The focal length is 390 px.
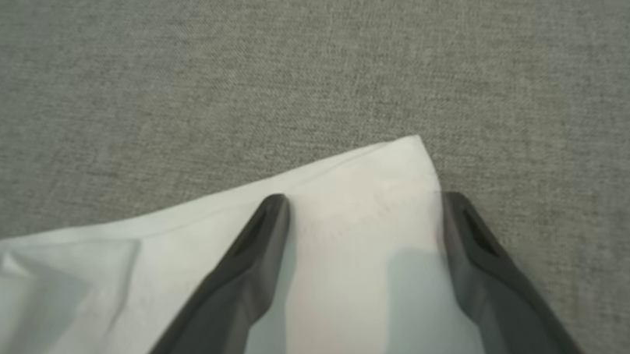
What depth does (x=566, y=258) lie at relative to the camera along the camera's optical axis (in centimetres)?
7.6

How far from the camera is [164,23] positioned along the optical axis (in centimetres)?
13.2

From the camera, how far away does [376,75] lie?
4.20 inches

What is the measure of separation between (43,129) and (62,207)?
32 mm

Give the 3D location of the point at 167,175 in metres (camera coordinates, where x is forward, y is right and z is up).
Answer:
(0.106, -0.039, 0.000)

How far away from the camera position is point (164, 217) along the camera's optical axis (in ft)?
0.34

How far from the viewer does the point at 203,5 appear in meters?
0.13

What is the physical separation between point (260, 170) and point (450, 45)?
0.06 m

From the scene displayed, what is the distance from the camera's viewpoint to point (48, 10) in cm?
14.6

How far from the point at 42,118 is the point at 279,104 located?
7.4 cm

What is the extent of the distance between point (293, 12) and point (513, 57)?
68 millimetres

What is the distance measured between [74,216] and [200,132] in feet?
0.12

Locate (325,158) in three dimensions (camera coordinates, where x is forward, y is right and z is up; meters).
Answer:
(0.099, 0.003, 0.005)

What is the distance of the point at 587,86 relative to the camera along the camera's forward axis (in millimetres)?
93

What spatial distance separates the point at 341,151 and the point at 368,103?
0.64 inches

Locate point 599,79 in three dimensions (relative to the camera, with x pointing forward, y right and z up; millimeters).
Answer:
(93, 74, 25)

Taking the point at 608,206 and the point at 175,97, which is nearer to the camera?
the point at 608,206

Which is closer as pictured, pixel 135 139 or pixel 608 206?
pixel 608 206

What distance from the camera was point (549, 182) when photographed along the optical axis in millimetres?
85

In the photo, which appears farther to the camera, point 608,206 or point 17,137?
point 17,137

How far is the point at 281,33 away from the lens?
120 millimetres
